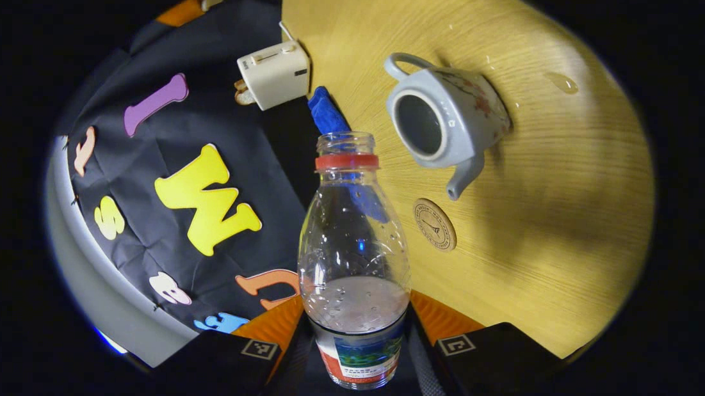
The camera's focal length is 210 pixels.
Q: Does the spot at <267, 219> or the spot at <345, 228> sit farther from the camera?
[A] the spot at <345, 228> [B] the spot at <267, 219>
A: B
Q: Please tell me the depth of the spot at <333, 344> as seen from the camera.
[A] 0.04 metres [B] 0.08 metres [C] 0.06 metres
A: B
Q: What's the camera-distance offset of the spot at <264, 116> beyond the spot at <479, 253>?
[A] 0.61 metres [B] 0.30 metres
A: B
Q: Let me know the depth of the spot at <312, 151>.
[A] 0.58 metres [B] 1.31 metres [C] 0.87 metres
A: A
